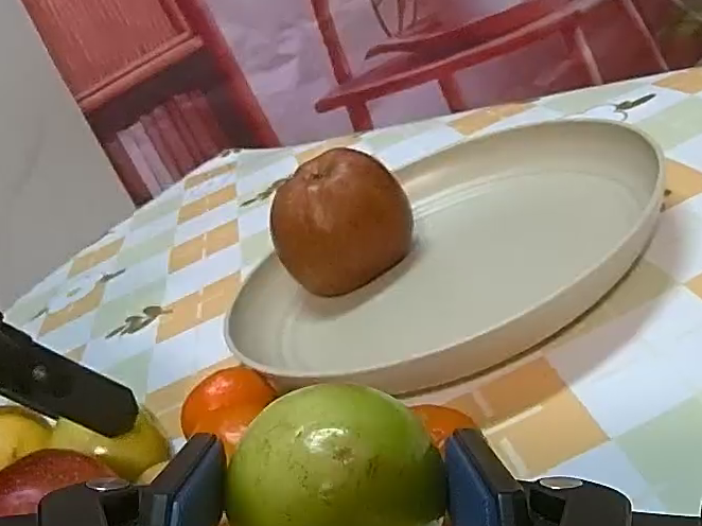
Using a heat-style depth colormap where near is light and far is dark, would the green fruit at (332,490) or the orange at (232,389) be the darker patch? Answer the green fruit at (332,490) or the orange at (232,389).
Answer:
the orange
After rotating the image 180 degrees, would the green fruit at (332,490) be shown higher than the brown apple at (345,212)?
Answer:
yes
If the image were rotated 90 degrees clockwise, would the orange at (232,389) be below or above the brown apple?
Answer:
above
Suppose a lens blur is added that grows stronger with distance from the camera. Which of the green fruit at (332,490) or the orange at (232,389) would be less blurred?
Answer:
the green fruit
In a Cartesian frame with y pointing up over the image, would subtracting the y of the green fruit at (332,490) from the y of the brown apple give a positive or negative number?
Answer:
positive
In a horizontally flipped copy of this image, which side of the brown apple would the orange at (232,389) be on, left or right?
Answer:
right
